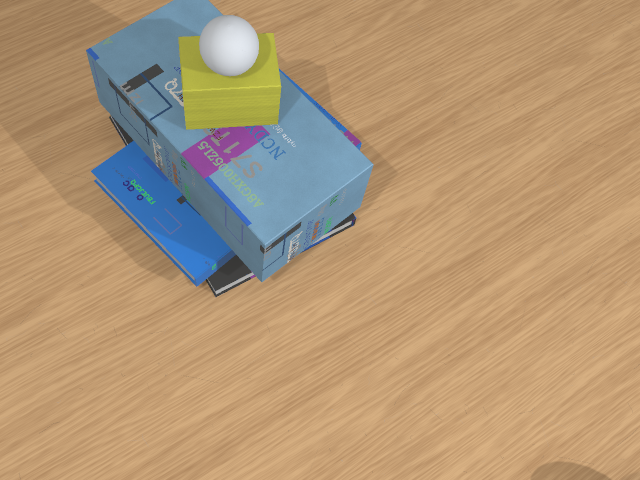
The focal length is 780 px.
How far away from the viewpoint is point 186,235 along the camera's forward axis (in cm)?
65.6

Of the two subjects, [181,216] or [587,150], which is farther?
[587,150]

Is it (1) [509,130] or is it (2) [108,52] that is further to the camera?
(1) [509,130]

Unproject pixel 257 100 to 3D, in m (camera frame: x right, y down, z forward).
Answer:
(-0.047, -0.105, 0.591)

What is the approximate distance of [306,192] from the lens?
60.1 centimetres

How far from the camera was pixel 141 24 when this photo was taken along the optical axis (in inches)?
25.72

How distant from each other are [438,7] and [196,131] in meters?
0.355

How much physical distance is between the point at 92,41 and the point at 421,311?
416 mm

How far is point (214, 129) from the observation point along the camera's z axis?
61.7 cm

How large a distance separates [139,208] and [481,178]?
1.054 ft

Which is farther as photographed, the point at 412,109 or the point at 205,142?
the point at 412,109

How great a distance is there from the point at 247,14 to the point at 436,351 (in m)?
0.396

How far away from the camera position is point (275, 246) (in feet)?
1.963

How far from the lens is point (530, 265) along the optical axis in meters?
0.715

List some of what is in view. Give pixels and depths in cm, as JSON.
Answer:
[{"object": "ball", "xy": [229, 45], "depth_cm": 54.2}]

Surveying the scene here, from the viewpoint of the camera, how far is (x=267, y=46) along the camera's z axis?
0.592 m

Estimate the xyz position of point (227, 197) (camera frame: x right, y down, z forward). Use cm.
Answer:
(-7.0, -3.2, 59.2)

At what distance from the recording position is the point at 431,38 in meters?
0.817
